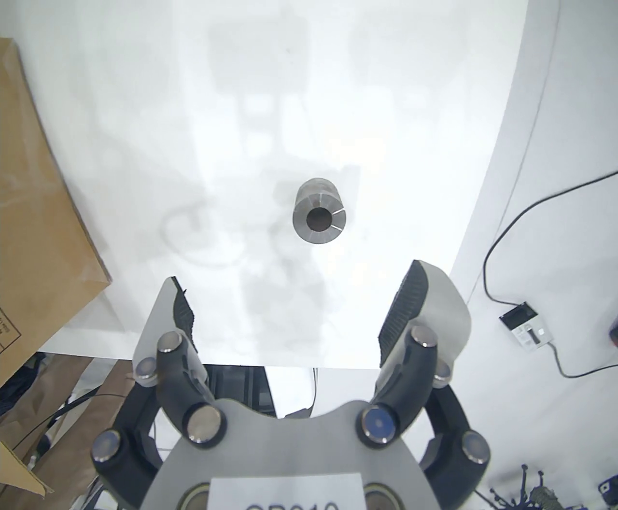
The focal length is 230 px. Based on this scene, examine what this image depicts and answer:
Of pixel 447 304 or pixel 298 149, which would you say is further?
pixel 298 149

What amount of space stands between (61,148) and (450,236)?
14.61 inches

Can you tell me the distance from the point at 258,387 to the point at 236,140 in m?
0.860

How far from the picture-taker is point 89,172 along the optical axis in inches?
8.07

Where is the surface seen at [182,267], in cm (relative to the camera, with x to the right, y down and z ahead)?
(-13.2, 2.0, 25.4)

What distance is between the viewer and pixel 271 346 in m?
0.312

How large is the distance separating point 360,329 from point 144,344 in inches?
9.96

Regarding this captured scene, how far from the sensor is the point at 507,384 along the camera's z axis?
4.233 feet

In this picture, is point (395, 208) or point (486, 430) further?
point (486, 430)

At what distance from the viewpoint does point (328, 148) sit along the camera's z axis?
0.628ft

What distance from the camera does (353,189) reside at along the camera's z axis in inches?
8.17

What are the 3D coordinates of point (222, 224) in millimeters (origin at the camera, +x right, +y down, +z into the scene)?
(-79, -24, 228)

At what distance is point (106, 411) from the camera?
842 mm

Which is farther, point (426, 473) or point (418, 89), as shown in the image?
point (418, 89)

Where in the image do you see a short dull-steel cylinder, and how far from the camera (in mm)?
[320, 218], 168 mm

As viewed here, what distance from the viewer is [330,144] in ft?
0.622

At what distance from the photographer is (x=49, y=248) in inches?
7.79

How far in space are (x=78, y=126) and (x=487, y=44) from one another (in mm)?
328
